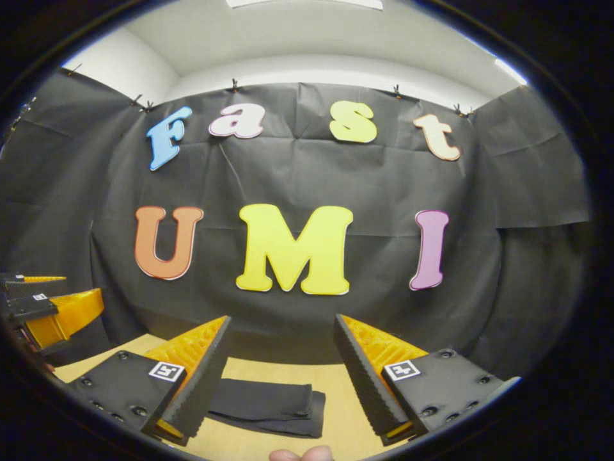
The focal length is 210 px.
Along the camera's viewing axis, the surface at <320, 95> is seventy centimetres out.
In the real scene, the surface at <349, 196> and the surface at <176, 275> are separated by sixty-six centimetres, point to point.
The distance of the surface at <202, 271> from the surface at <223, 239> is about fourteen centimetres.
